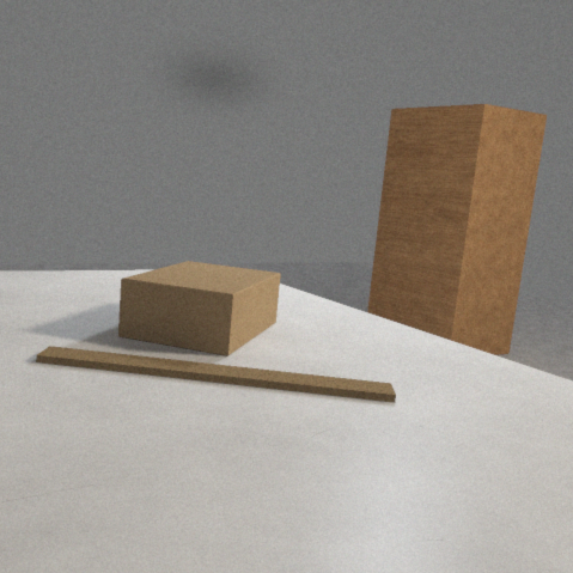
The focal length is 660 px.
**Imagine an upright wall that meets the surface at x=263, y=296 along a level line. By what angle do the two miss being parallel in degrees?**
0

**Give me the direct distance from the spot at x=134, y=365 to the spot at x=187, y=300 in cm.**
6

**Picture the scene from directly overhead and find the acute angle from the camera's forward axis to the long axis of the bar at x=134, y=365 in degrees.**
90

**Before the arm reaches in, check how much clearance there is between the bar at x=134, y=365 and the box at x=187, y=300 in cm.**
3

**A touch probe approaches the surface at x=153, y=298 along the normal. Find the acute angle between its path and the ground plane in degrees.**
0

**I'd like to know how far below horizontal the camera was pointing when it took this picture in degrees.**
10

